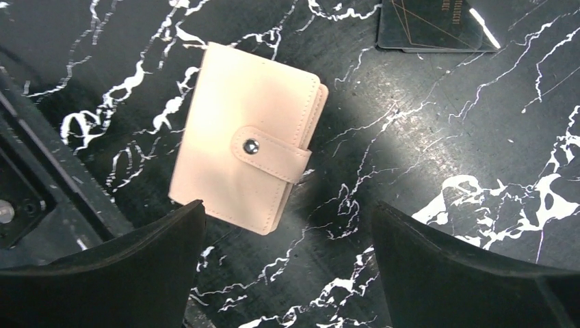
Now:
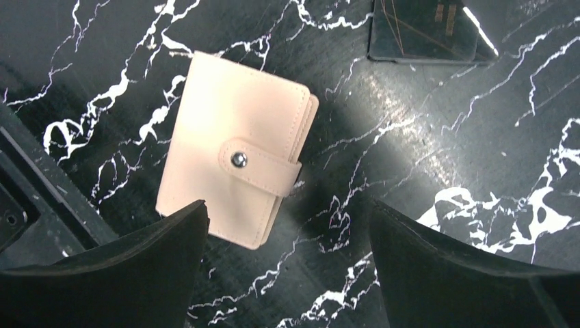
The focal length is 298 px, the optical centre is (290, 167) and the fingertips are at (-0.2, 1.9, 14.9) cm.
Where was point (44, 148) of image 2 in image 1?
[62, 139]
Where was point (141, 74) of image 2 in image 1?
[156, 66]
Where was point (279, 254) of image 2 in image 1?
[289, 241]
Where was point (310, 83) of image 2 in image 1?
[320, 73]
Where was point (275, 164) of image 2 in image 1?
[286, 151]
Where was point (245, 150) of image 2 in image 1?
[256, 137]
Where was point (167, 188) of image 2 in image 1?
[181, 176]
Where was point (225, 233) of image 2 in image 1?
[236, 220]
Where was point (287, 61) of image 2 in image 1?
[297, 51]
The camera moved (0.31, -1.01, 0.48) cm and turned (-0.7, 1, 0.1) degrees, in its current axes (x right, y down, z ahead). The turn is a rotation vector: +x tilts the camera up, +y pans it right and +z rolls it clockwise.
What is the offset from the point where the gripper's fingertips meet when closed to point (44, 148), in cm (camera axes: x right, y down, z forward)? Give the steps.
Same point in image 1: (62, 139)
Lens distortion: small
Corrected for the turn = (62, 139) rotated by (0.7, -1, -0.1) degrees = (53, 135)
Shift in y = 135 - 148 = -13 px
Pixels from centre = 135 - 167 = -32 px
Depth = (focal length * move down - pixels from centre * move ahead) / shift = (298 * (-1.01) - (-32) * 0.48) / (-13) = (-300.98 - (-15.36)) / (-13) = -285.62 / (-13) = 22.0 cm
Right of the camera ≈ -18.4 cm
Down from the camera ≈ -1.4 cm
Offset = (right, down, depth) - fingertips = (-18.4, -1.4, 22.0) - (-0.2, 1.9, 14.9) = (-18.2, -3.3, 7.1) cm
Would the fingertips close on that exact spot? no
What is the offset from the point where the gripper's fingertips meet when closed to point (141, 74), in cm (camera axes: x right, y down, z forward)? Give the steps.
Same point in image 1: (156, 66)
Lens distortion: small
Corrected for the turn = (156, 66) rotated by (0.7, -1, -0.1) degrees = (149, 61)
Shift in y = 61 - 74 = -13 px
Pixels from centre = 61 - 167 = -106 px
Depth = (focal length * move down - pixels from centre * move ahead) / shift = (298 * (-1.01) - (-106) * 0.48) / (-13) = (-300.98 - (-50.88)) / (-13) = -250.1 / (-13) = 19.2 cm
Right of the camera = (x - centre x) * depth / focal length = (141 - 290) * 19.2 / 298 = -9.6 cm
Down from the camera = (y - centre y) * depth / focal length = (74 - 167) * 19.2 / 298 = -6.0 cm
Offset = (right, down, depth) - fingertips = (-9.6, -6.0, 19.2) - (-0.2, 1.9, 14.9) = (-9.4, -7.9, 4.3) cm
Would the fingertips close on that exact spot? no
